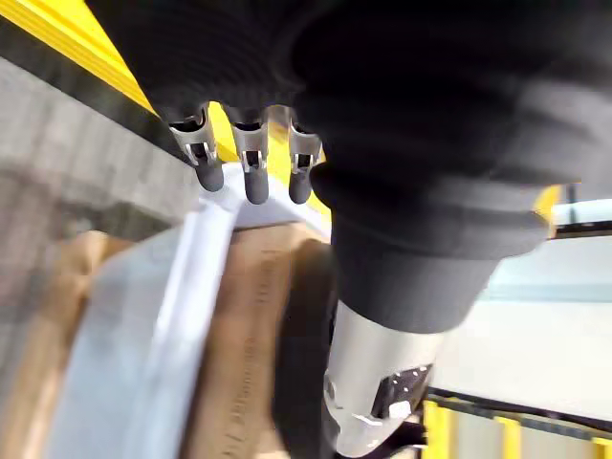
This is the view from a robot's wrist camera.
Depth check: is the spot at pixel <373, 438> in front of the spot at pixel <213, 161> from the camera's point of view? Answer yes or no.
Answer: yes
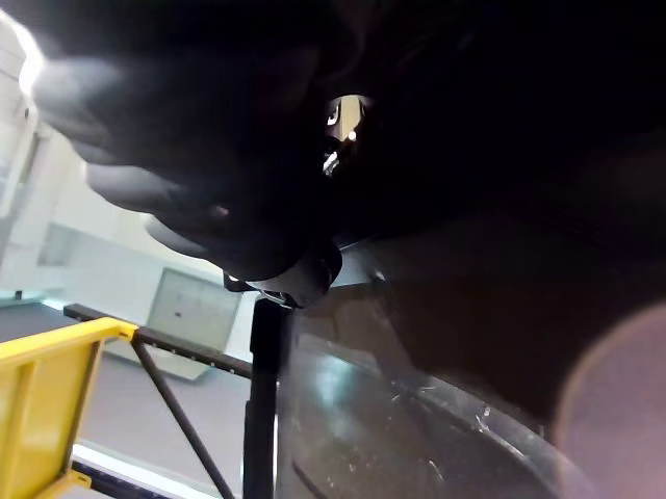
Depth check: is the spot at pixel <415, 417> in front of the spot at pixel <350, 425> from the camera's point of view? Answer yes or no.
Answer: yes
